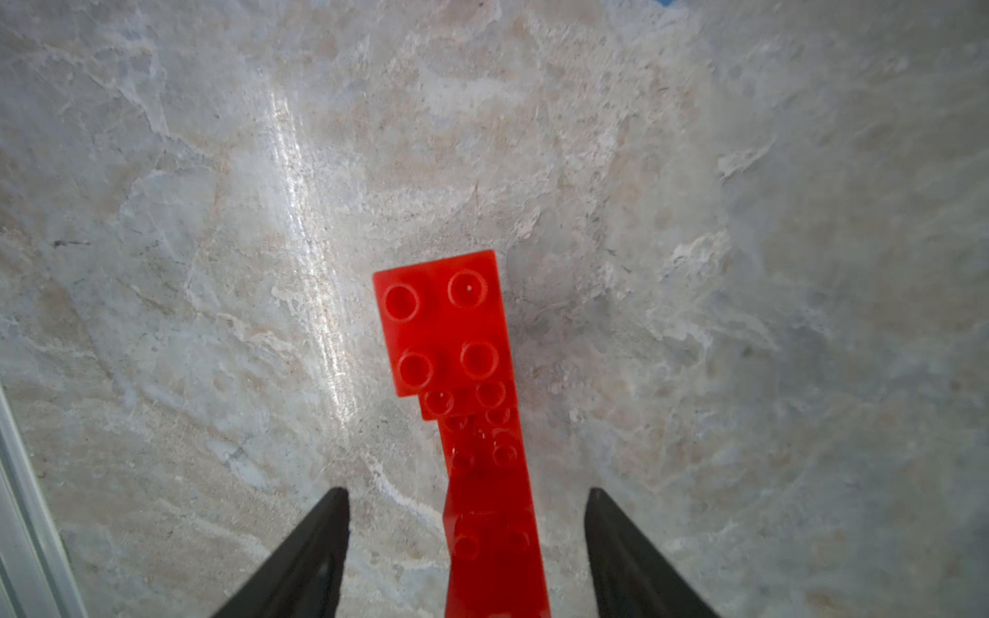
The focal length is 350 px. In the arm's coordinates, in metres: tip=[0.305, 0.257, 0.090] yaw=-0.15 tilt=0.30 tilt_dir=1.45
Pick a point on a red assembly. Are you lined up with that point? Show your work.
Red assembly: pixel (441, 310)
Going straight down, the gripper lands at: (476, 462)
Error right in the picture: about -0.010 m
Error up in the picture: about 0.052 m
Picture right, in the arm's axes = (cos(yaw), sin(yaw)) = (cos(-0.15), sin(-0.15)) = (0.989, -0.149)
Picture up, in the arm's axes = (-sin(yaw), cos(yaw)) = (0.149, 0.989)
Move = error right * picture right + error up * picture up = -0.010 * (0.989, -0.149) + 0.052 * (0.149, 0.989) = (-0.002, 0.053) m
Target = tip + move = (0.305, 0.257) + (-0.002, 0.053) = (0.303, 0.310) m
Distance to move = sqrt((-0.002)^2 + 0.053^2) = 0.053 m
Lined up (within 0.02 m)? 0.053 >= 0.02, so no
